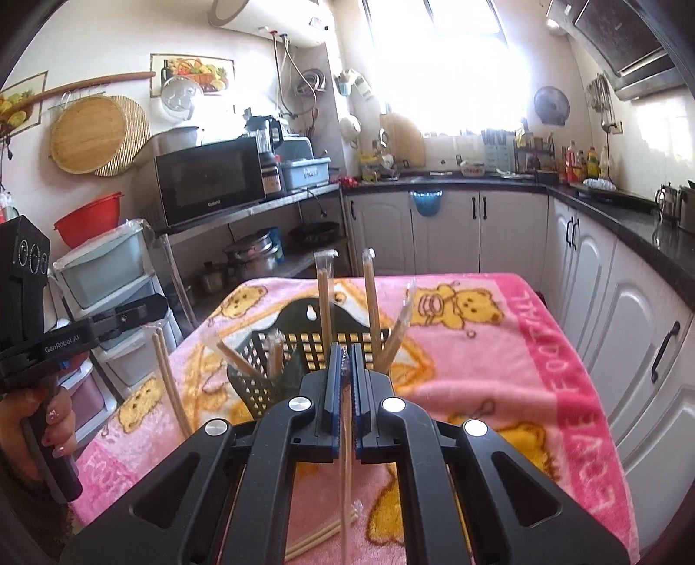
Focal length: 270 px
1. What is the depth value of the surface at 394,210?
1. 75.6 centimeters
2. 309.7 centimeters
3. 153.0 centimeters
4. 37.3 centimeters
3
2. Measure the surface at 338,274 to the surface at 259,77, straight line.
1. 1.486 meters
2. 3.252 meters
1
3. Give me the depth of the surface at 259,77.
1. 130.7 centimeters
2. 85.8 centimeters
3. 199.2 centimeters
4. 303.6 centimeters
1
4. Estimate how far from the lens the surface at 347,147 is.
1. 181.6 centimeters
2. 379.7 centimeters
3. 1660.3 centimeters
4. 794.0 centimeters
1
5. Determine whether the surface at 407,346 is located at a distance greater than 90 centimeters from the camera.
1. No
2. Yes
1
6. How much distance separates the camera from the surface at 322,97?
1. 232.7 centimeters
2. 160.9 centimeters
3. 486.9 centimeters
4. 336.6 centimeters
2
